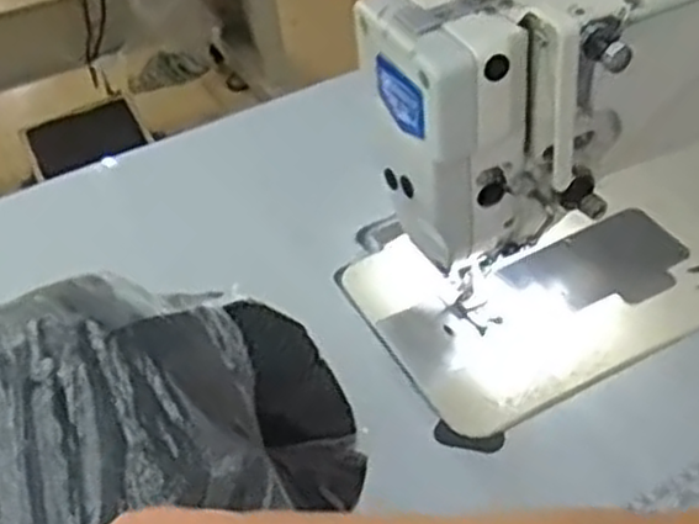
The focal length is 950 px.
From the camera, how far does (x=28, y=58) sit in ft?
6.233

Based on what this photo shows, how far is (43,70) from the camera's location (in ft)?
6.243

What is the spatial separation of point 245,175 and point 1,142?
168.5 centimetres

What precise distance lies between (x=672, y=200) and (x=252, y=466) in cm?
40.6

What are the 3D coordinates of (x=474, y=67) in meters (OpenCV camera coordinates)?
(0.057, -0.089, 0.433)

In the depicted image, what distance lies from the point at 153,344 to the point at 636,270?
371mm

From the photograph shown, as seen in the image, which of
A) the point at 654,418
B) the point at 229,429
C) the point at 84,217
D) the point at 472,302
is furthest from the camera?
the point at 84,217

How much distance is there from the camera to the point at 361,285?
2.144ft

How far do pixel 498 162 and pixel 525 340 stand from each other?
160mm

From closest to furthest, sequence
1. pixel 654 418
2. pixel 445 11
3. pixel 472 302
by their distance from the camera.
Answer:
pixel 445 11, pixel 654 418, pixel 472 302

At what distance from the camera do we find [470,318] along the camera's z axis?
618 mm

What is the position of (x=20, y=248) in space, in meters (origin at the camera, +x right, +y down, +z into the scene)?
(-0.249, -0.010, 0.730)

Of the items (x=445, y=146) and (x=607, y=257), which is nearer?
(x=445, y=146)

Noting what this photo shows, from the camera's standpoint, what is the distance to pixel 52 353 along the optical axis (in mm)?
385

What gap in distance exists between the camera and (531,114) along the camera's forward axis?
48.0 cm

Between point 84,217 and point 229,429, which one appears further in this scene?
point 84,217

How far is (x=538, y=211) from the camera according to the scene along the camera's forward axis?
52.4 cm

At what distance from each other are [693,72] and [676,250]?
0.154 m

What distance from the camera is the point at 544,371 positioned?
0.583m

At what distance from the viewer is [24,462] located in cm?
35.4

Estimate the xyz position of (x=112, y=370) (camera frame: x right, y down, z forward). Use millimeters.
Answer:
(-96, 44, 388)

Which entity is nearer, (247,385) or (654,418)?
(247,385)
